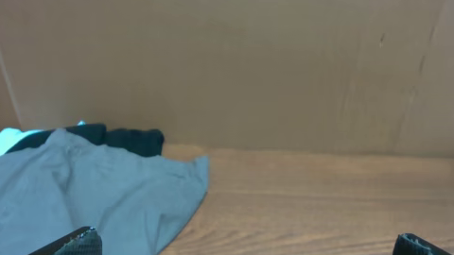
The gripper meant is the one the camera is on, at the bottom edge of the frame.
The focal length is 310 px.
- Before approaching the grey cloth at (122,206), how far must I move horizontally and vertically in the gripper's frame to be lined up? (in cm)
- Move the gripper 17.5 cm to the left and 20.2 cm down.
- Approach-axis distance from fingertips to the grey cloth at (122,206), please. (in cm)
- 26.7 cm ahead.
